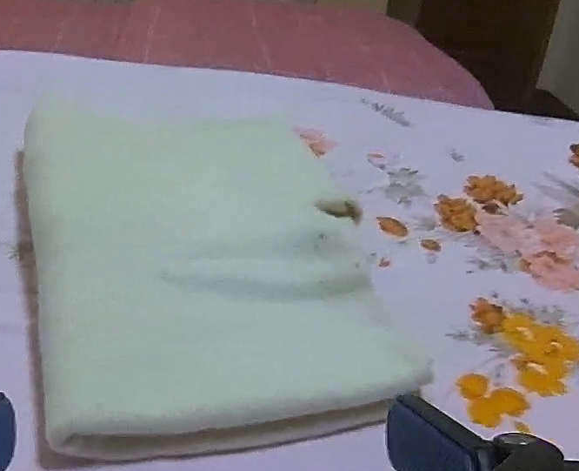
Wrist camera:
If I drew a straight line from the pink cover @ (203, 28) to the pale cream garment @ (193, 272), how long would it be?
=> Approximately 1608 mm.
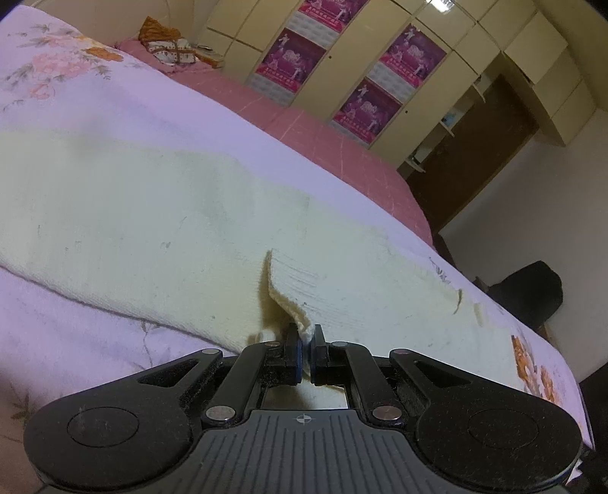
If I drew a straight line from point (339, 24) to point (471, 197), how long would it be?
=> Approximately 2536 mm.
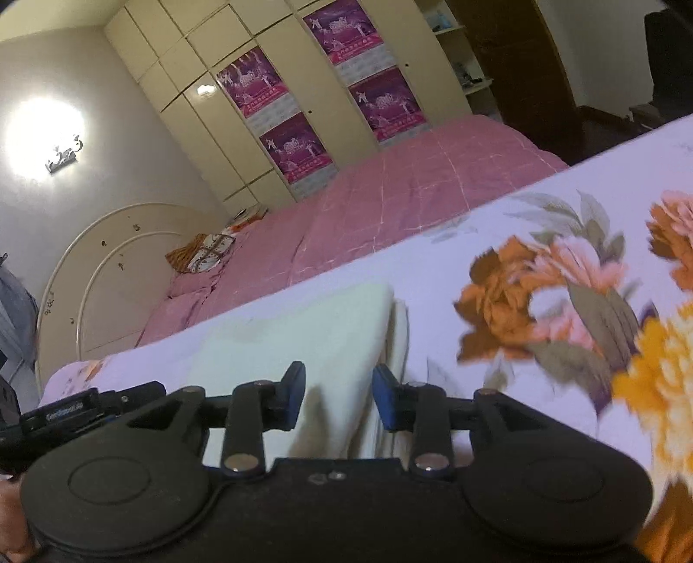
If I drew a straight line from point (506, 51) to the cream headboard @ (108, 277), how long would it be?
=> Approximately 3391 mm.
